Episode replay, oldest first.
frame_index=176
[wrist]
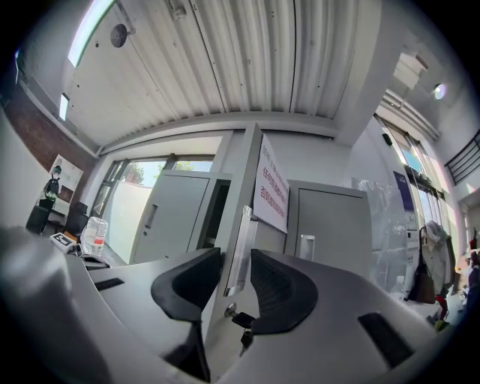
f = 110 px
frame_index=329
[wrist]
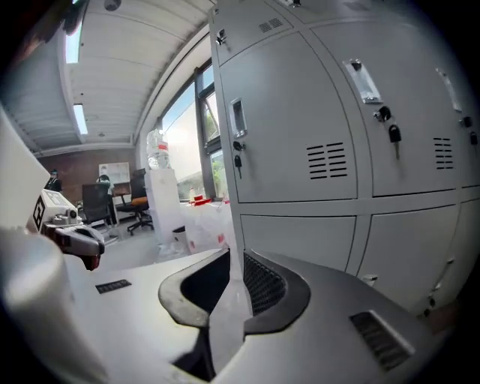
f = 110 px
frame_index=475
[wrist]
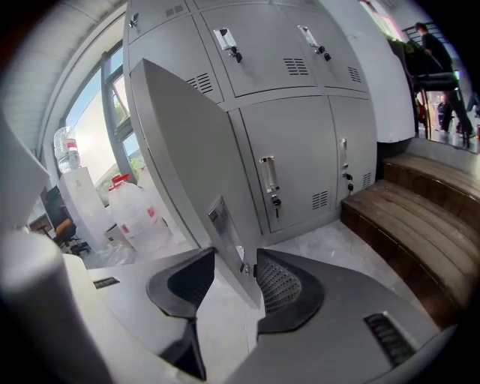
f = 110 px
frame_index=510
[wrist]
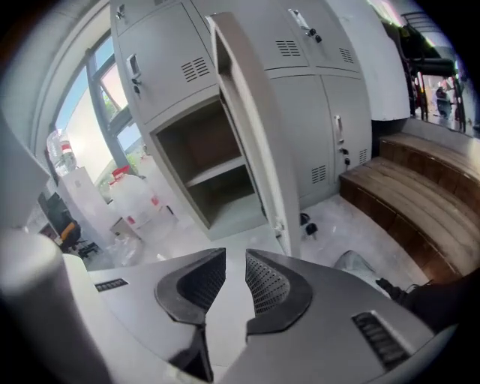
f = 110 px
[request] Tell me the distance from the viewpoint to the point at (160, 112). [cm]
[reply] Approx. 25.5 cm
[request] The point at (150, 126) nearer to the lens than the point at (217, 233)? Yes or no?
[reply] Yes
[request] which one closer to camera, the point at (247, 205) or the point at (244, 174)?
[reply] The point at (247, 205)
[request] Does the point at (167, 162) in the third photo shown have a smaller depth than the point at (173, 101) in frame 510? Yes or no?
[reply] Yes
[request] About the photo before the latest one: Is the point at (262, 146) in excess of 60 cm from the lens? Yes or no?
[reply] No
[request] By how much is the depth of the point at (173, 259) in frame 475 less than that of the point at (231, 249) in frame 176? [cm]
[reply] 4.2 cm
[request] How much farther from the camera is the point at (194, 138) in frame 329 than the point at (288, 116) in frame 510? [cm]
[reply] 126.5 cm
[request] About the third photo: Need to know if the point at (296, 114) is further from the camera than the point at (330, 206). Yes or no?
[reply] No
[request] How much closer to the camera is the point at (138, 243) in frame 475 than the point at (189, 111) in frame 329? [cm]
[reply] 100.4 cm
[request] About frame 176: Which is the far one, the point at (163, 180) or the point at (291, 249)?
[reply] The point at (163, 180)
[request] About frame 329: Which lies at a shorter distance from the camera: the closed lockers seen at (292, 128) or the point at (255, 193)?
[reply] The closed lockers seen at (292, 128)
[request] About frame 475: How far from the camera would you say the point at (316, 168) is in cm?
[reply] Approx. 32.2 cm
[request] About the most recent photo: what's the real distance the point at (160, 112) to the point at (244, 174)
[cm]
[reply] Approx. 52.6 cm
